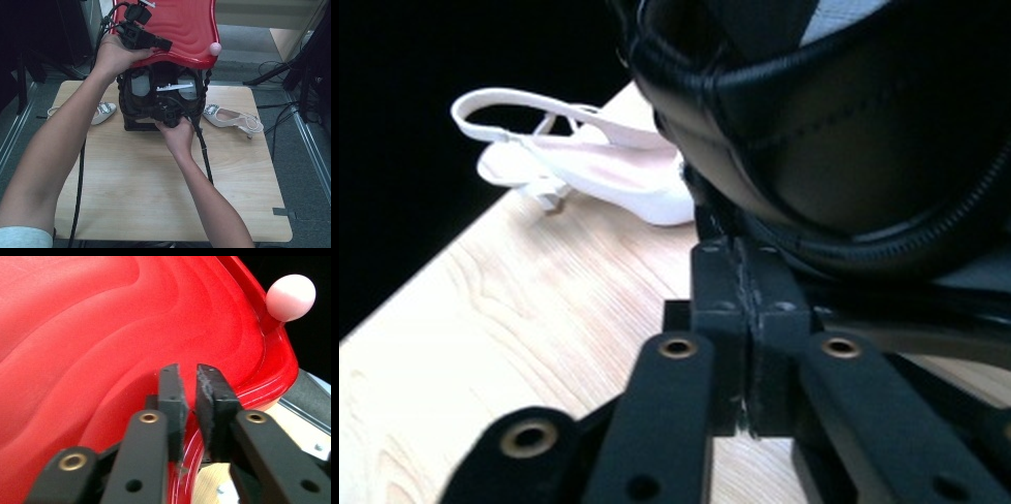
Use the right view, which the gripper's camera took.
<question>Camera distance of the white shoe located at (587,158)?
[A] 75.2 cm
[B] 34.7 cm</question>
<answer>B</answer>
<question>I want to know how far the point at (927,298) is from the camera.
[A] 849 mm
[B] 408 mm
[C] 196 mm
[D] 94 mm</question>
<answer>D</answer>
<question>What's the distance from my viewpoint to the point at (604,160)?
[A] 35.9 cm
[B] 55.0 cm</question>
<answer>A</answer>
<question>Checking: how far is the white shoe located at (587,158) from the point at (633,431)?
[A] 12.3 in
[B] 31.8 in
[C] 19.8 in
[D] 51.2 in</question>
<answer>A</answer>
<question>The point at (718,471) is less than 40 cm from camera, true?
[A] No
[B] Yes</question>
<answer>B</answer>
